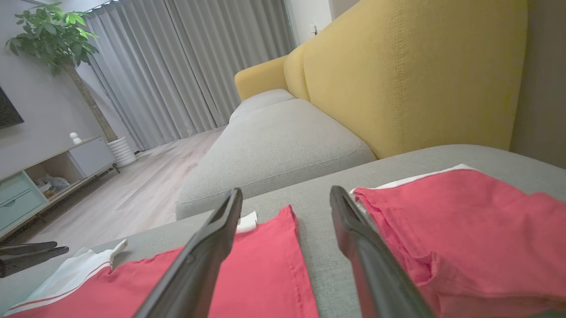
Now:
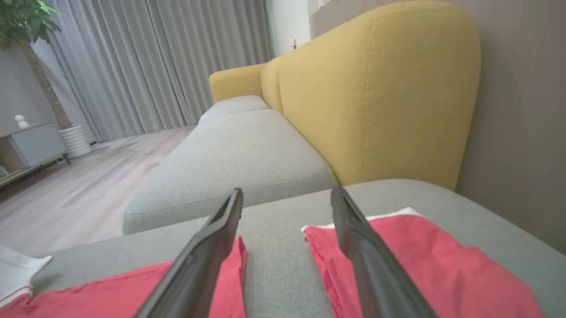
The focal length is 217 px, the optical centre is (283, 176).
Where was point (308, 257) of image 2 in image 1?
hidden
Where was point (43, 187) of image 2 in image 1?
[100, 194]
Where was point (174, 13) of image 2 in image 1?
[196, 20]
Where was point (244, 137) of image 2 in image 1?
[276, 125]
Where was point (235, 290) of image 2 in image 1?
[294, 248]
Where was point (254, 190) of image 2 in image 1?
[292, 172]
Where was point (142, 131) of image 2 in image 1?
[178, 137]
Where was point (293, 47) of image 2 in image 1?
[314, 33]
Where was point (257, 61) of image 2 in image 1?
[279, 54]
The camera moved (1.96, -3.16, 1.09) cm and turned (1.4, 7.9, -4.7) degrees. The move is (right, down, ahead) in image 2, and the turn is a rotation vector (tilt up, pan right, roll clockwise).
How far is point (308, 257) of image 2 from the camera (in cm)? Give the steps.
Same point in image 1: hidden, so can't triangulate
Depth ≈ 25.1 cm
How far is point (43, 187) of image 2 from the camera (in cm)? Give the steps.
Same point in image 1: (100, 194)
Lens distortion: too large to triangulate
Depth ≈ 178.1 cm
